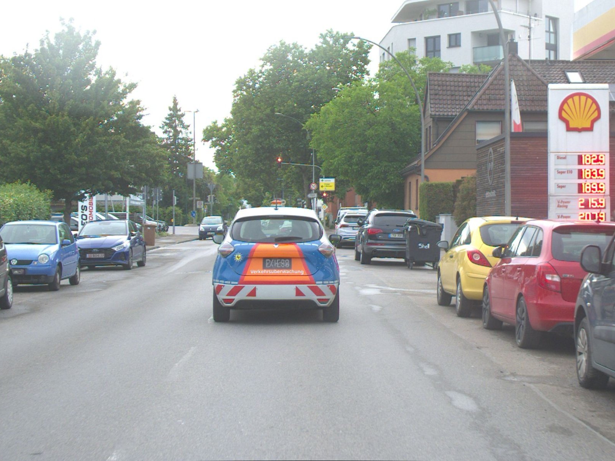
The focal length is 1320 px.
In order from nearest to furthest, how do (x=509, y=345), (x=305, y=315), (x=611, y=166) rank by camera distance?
(x=509, y=345)
(x=305, y=315)
(x=611, y=166)

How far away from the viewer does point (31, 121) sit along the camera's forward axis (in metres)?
49.5

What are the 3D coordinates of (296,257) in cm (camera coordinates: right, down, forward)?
(-14, 35, 1686)

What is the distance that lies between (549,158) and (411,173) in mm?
30645

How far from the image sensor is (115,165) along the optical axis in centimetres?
5018

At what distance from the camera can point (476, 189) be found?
55335 millimetres

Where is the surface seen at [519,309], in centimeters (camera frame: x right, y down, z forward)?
(248, 92, 1543)

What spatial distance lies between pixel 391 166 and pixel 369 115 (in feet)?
16.5

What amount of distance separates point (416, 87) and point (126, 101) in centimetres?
2524

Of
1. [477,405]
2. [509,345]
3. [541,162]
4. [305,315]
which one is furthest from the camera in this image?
[541,162]

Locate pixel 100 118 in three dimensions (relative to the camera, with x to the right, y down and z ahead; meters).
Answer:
(-7.80, -4.21, 49.63)

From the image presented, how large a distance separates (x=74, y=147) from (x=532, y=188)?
739 inches

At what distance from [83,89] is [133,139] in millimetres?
3037

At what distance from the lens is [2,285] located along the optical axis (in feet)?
66.4

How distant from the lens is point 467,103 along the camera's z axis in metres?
65.4

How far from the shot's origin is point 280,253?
55.4ft

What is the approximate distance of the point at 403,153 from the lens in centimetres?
7196

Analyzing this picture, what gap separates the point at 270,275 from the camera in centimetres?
1684

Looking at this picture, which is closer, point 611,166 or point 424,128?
point 611,166

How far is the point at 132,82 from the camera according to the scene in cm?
5101

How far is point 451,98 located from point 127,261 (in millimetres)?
32097

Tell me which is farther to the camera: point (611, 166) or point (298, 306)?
point (611, 166)

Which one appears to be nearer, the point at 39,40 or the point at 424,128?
the point at 39,40
